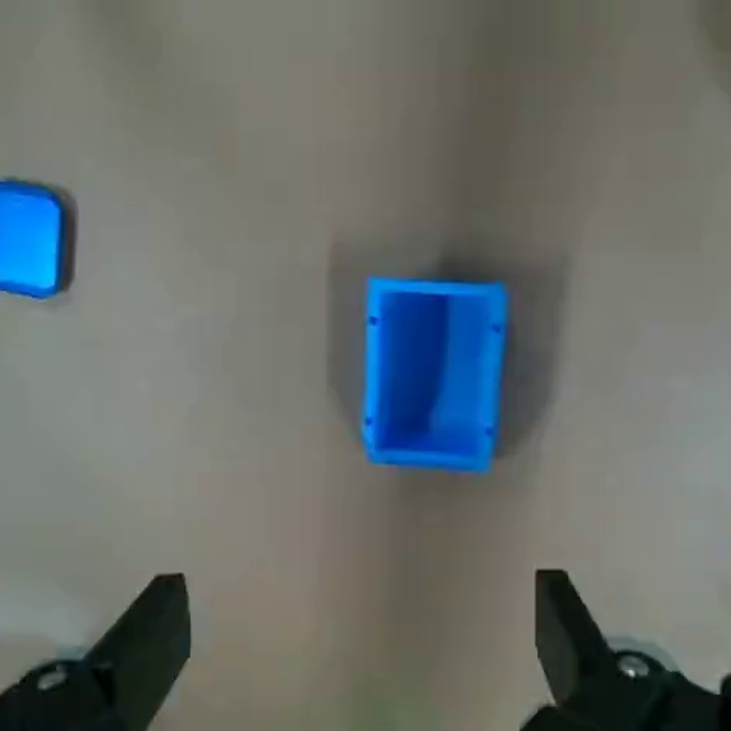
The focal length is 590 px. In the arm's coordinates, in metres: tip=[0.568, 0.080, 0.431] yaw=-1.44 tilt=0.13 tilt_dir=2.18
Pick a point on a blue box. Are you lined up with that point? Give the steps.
Blue box: at (436, 334)
Where the gripper would land: (442, 348)
Offset right in the picture ≈ -0.005 m
Offset up in the picture ≈ 0.014 m
Picture right, in the arm's axes = (cos(yaw), sin(yaw)) = (cos(-1.44), sin(-1.44)) = (0.130, -0.991)
Picture up, in the arm's axes = (-sin(yaw), cos(yaw)) = (0.991, 0.130)
Move = offset right × picture right + offset up × picture up = -0.005 × (0.130, -0.991) + 0.014 × (0.991, 0.130) = (0.013, 0.007) m
Target = tip + move = (0.568, 0.080) + (0.013, 0.007) = (0.581, 0.087) m
Length of the move = √(0.013² + 0.007²) = 0.015 m
Lined up (within 0.02 m)? 0.015 < 0.02, so yes
